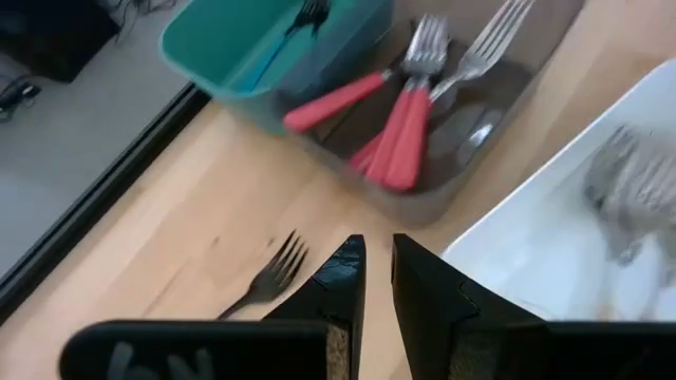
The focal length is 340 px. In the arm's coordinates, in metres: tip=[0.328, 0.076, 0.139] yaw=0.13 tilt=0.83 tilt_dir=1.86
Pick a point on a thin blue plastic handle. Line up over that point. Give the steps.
Thin blue plastic handle: pixel (259, 70)
Spot straight below the gripper: (393, 314)
Gap right in the picture ~ -0.124 m
Gap up in the picture ~ 0.250 m
Picture right, in the arm's axes = (cos(yaw), sin(yaw)) = (cos(0.13), sin(0.13)) = (0.992, 0.130)
Picture up, in the arm's axes = (-sin(yaw), cos(yaw)) = (-0.130, 0.992)
Move = gap right * picture right + gap up * picture up = -0.124 * (0.992, 0.130) + 0.250 * (-0.130, 0.992) = (-0.156, 0.232) m
Target = tip + move = (0.328, 0.076) + (-0.156, 0.232) = (0.172, 0.308) m
Length of the move = sqrt((-0.156)**2 + 0.232**2) = 0.280 m
Lined up before the move (within 0.02 m)? 0.280 >= 0.02, so no
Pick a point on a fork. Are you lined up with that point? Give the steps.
Fork: pixel (273, 280)
Spot straight below the gripper: (393, 314)
Gap right in the picture ~ -0.093 m
Gap up in the picture ~ 0.028 m
Picture right, in the arm's axes = (cos(yaw), sin(yaw)) = (cos(0.13), sin(0.13)) = (0.992, 0.130)
Picture up, in the arm's axes = (-sin(yaw), cos(yaw)) = (-0.130, 0.992)
Move = gap right * picture right + gap up * picture up = -0.093 * (0.992, 0.130) + 0.028 * (-0.130, 0.992) = (-0.096, 0.016) m
Target = tip + move = (0.328, 0.076) + (-0.096, 0.016) = (0.232, 0.092) m
Length of the move = sqrt((-0.096)**2 + 0.016**2) = 0.097 m
Lined up (within 0.02 m)? 0.097 >= 0.02, so no
